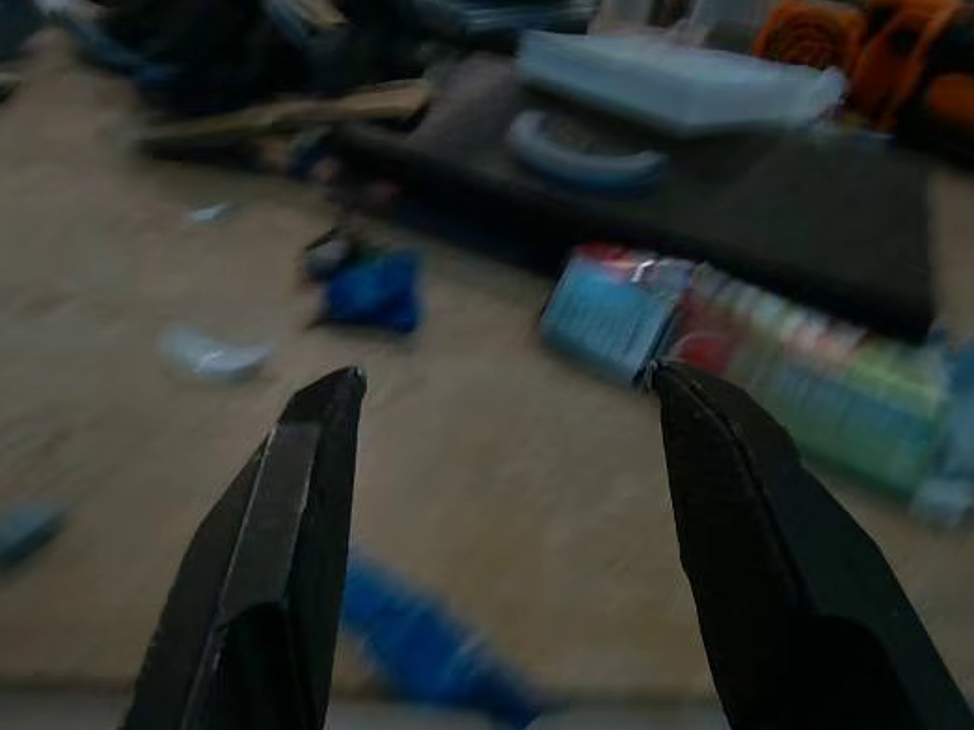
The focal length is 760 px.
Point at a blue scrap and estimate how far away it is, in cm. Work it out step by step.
Position in the image: (412, 634)
Edge pixels: (393, 692), (457, 617)
Size in pixels = √((457 - 393)² + (692 - 617)²) = 99 px
Real size ≈ 2.5 cm
Depth = focal length · real size / size in pixels = 760 · 2.5 / 99 = 19.2 cm
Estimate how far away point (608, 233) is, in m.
0.344
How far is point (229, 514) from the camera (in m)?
0.077
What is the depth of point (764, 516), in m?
0.075
